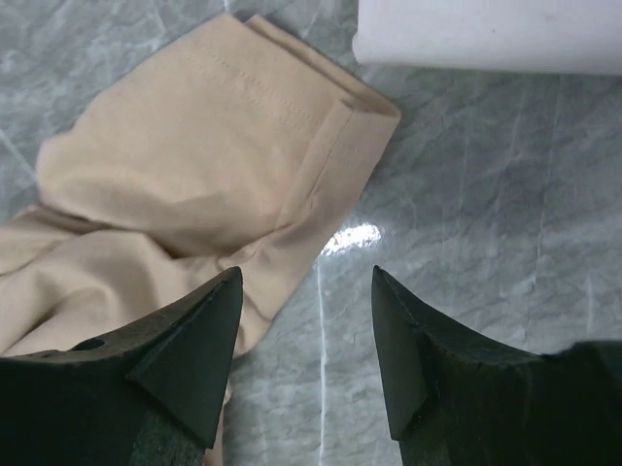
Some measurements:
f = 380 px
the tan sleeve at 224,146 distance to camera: 7 inches
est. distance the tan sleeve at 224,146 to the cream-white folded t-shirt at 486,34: 5 inches
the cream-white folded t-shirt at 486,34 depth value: 5 inches
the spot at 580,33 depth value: 4 inches
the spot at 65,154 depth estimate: 8 inches
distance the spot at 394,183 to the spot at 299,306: 3 inches
